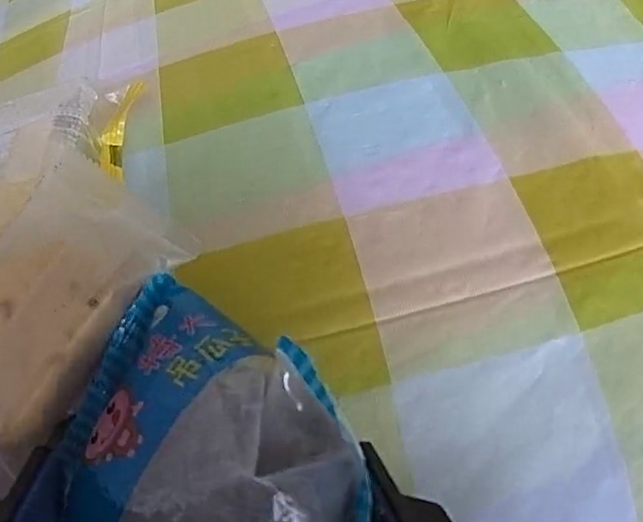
Looking at this photo, what's the depth of the spot at (255, 66)?
a. 0.101 m
b. 0.966 m
c. 0.455 m
d. 0.214 m
d.
farther from camera: the spot at (599, 458) than the spot at (558, 15)?
a. Yes
b. No
b.
Looking at this photo, would you say the spot at (263, 65) is nearer to the camera than the spot at (62, 424)?
a. Yes
b. No
b.
